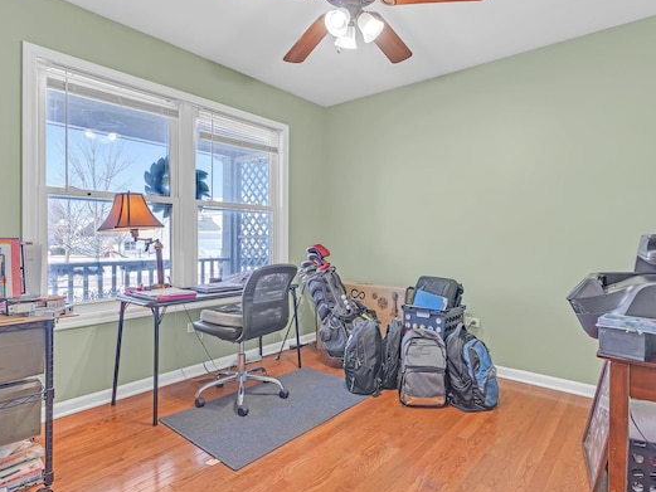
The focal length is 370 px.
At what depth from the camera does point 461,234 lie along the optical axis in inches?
128

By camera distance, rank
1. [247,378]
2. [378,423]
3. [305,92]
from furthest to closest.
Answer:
[305,92] → [247,378] → [378,423]

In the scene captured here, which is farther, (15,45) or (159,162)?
(159,162)

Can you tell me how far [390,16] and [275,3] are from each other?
0.76m

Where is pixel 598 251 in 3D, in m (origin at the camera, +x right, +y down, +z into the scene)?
(1.96, 0.04, 2.56)

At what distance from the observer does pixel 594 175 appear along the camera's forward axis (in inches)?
102

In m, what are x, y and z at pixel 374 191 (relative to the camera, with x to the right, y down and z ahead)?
(0.50, -0.57, 3.92)

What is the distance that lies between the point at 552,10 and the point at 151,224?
2987 millimetres

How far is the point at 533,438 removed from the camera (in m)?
2.07

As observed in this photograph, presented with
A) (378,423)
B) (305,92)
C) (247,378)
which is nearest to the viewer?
(378,423)

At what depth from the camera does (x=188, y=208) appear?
3.16m

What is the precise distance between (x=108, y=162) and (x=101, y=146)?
0.12m

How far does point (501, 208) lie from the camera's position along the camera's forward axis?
3.02 m

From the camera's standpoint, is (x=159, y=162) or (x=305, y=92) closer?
(x=159, y=162)

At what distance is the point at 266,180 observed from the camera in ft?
12.7

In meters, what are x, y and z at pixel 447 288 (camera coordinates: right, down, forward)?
(1.01, 0.36, 3.06)

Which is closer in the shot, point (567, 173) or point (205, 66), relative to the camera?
point (567, 173)

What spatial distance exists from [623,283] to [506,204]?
1.73 m

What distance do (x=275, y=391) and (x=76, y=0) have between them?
2.93m

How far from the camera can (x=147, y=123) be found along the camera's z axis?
3.00 meters

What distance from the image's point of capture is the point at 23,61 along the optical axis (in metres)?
2.38

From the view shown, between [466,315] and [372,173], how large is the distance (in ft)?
5.71

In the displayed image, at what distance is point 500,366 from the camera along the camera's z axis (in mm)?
3017
